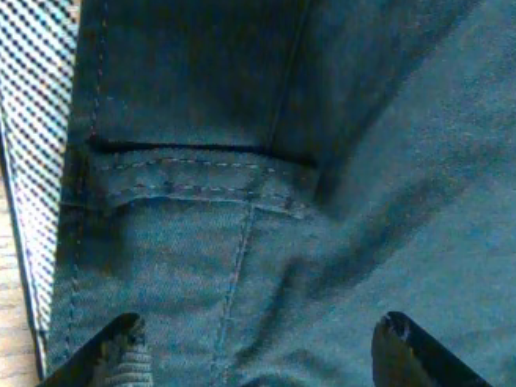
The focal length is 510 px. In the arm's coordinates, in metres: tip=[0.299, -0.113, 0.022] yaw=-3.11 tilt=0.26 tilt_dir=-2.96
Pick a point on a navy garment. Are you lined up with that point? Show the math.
Navy garment: pixel (419, 95)
Spot straight below the gripper: (227, 245)
Gap right in the image ~ 0.048 m
Gap up in the image ~ 0.033 m
Image right, in the arm's axes = (cos(yaw), sin(yaw)) = (cos(-3.11), sin(-3.11)) = (-1.000, -0.032)
Image up, in the arm's axes = (-sin(yaw), cos(yaw)) = (0.032, -1.000)
Move = gap right * image right + gap up * image up = 0.048 * (-1.000, -0.032) + 0.033 * (0.032, -1.000) = (-0.047, -0.035) m
New position = tip + move = (0.299, -0.113) + (-0.047, -0.035) = (0.252, -0.148) m
Distance to move = sqrt((-0.047)**2 + (-0.035)**2) = 0.059 m
Lined up (within 0.02 m)? 0.059 >= 0.02, so no
